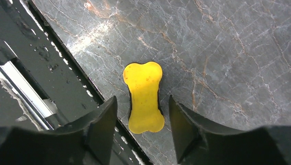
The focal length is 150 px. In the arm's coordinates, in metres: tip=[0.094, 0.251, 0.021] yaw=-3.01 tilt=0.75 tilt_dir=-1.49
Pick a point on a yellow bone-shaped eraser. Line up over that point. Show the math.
Yellow bone-shaped eraser: pixel (143, 98)
Going straight down, the gripper lands at: (143, 99)
Offset right in the picture ≈ 0.000 m
Offset up in the picture ≈ 0.003 m
Picture right, in the arm's axes = (cos(yaw), sin(yaw)) = (cos(-3.01), sin(-3.01)) = (-0.991, -0.131)
Picture up, in the arm's axes = (-sin(yaw), cos(yaw)) = (0.131, -0.991)
Move = offset right × picture right + offset up × picture up = 0.000 × (-0.991, -0.131) + 0.003 × (0.131, -0.991) = (0.000, -0.003) m
New position = tip + move = (0.094, 0.251) + (0.000, -0.003) = (0.094, 0.248) m
Distance to move = √(0.000² + (-0.003)²) = 0.003 m
Lined up before the move (within 0.02 m)? 0.003 < 0.02, so yes
